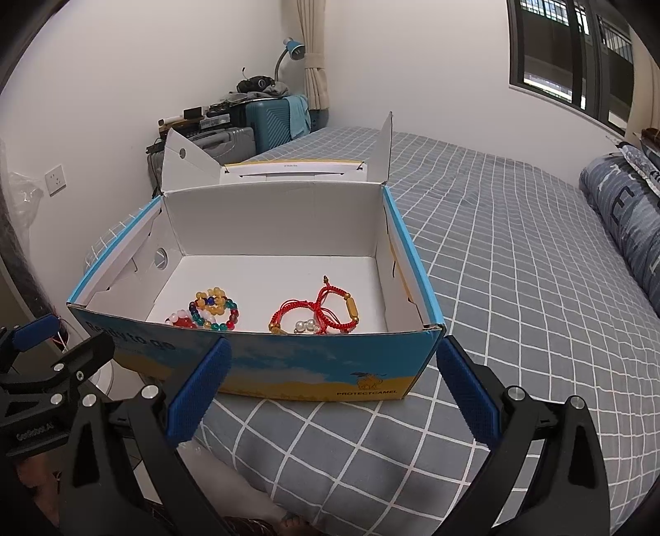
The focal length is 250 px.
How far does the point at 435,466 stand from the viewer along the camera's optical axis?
0.499 ft

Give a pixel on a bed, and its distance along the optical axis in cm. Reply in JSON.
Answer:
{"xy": [515, 256], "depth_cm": 41.8}

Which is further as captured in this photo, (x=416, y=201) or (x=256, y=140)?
(x=256, y=140)

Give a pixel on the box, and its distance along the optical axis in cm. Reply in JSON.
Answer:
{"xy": [313, 375], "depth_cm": 17.8}

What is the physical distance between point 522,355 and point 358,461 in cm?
22.9

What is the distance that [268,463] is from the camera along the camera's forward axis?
0.17 m

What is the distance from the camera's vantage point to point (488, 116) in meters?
0.88

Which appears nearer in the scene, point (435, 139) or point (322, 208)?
point (322, 208)

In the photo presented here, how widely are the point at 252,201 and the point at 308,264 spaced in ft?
0.41

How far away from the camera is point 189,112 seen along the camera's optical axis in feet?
2.62

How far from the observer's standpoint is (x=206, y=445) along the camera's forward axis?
0.623 ft

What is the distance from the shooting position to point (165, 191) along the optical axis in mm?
317

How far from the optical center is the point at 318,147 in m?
1.02

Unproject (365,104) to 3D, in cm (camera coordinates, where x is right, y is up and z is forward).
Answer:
(15.2, 87.9, 115.4)

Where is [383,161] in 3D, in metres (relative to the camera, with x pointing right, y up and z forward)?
(0.070, 0.160, 0.352)

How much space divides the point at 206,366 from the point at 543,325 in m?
0.39

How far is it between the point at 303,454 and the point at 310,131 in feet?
4.73

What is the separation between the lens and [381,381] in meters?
0.19

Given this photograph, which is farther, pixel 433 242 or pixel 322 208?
pixel 433 242
